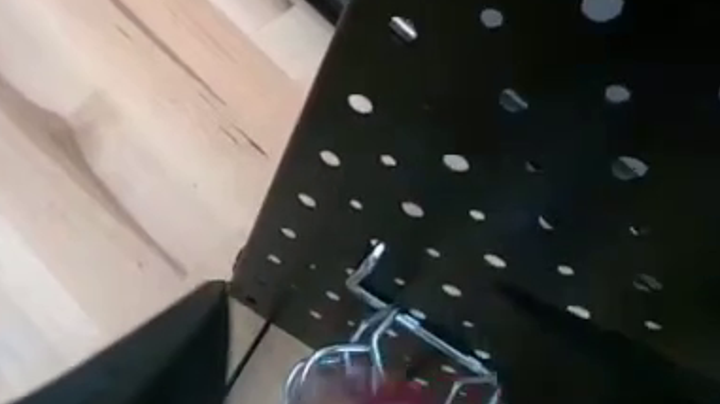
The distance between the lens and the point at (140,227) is 0.30 metres.
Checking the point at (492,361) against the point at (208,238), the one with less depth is the point at (492,361).
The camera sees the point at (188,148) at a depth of 0.33 metres.
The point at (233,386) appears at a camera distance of 0.28 metres.
